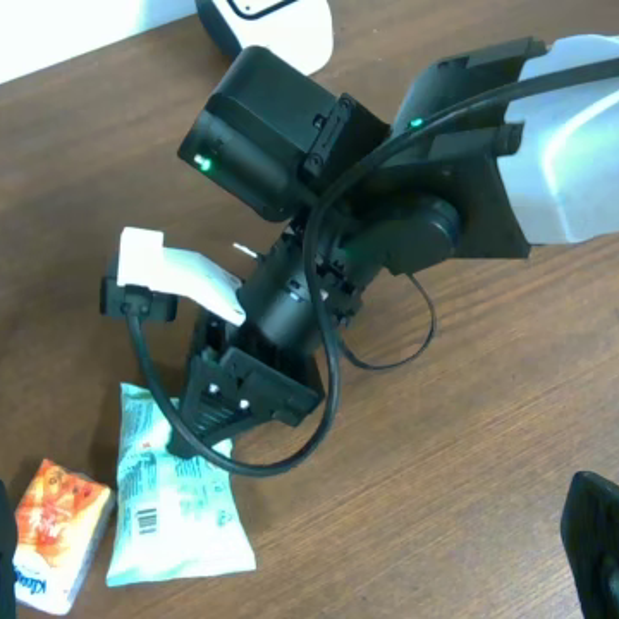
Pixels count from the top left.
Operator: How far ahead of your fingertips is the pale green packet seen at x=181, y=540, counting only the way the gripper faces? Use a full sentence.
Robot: For the fingertips to be even with the pale green packet seen at x=181, y=540, the arm must advance 6.3 inches.
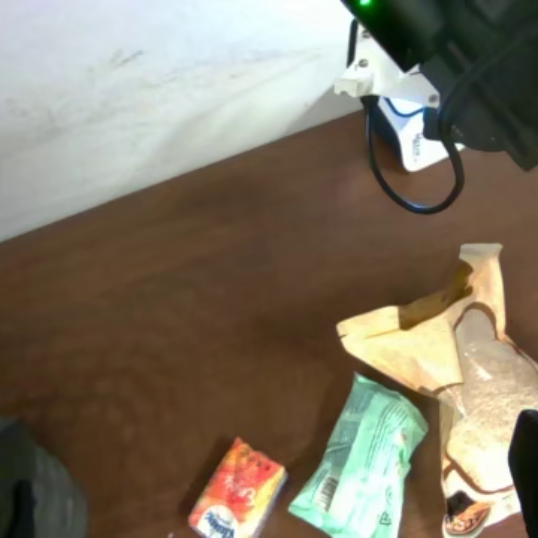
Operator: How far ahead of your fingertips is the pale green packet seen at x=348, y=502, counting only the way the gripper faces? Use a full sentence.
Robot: For the fingertips to be even with the pale green packet seen at x=348, y=502, the arm must advance 6.7 inches.
